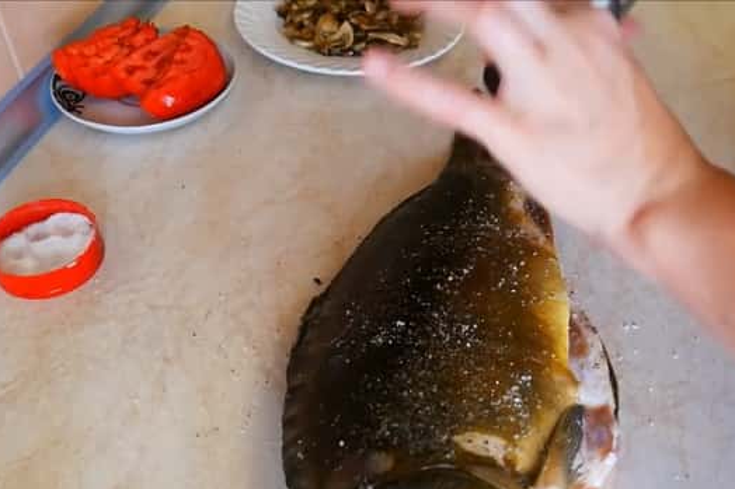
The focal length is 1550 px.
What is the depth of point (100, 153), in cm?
124.0
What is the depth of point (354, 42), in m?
1.336
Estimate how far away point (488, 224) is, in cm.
107.7
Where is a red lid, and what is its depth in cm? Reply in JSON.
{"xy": [54, 276], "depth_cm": 110.8}
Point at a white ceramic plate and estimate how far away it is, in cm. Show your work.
Position in the image: (126, 107)
Opposite edges: (61, 111), (227, 94)
Apparent span = √((227 − 61)² + (111 − 94)²) = 167 px
True span ≈ 13.7 cm
Depth = focal length × true span / apparent span = 1550 × 13.7 / 167 = 127.2 cm
